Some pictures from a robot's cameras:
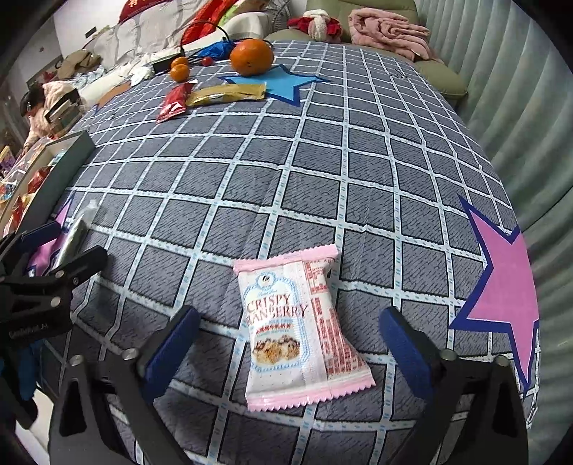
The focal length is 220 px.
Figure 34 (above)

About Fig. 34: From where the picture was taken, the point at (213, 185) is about 15 cm away.
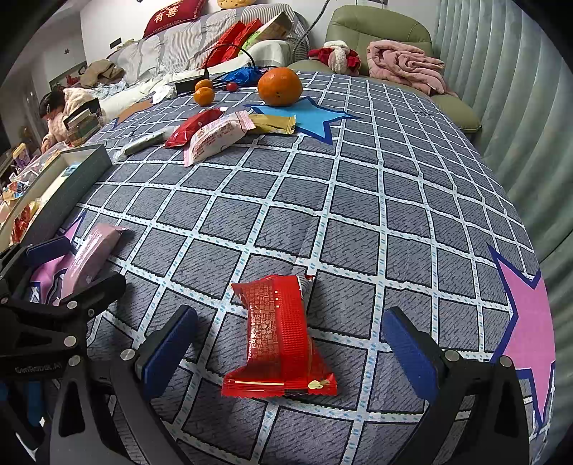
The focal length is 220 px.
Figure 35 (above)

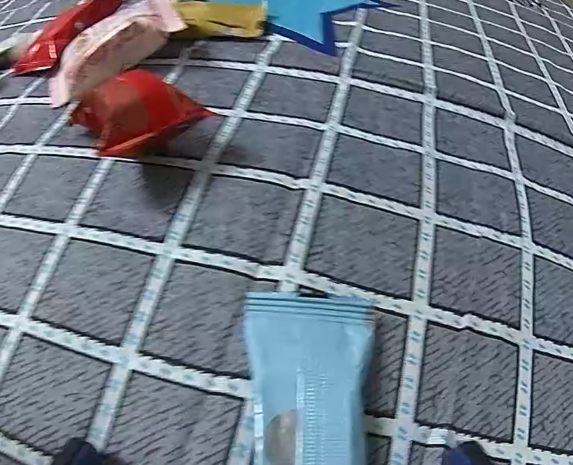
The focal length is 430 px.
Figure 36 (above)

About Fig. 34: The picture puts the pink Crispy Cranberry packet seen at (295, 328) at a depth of 9 cm.
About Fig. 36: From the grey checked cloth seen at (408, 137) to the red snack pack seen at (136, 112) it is 11 cm.
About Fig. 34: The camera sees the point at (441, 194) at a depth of 15 cm.
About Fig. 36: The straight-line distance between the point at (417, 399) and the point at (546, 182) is 12 cm.
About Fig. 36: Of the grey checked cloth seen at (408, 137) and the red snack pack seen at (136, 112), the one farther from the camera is the grey checked cloth.
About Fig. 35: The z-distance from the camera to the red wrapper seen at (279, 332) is 8 cm.
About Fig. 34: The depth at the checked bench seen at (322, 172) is 15 cm.
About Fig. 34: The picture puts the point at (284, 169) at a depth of 16 cm.
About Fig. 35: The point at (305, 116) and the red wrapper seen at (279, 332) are 26 cm apart.
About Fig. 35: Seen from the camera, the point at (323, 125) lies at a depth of 23 cm.
